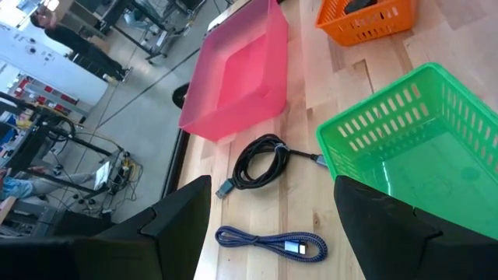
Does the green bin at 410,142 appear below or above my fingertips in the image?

Above

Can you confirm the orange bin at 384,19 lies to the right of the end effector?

Yes

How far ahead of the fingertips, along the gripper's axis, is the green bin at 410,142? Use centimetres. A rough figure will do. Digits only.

13

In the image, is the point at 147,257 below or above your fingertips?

Below

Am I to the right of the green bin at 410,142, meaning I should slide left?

No

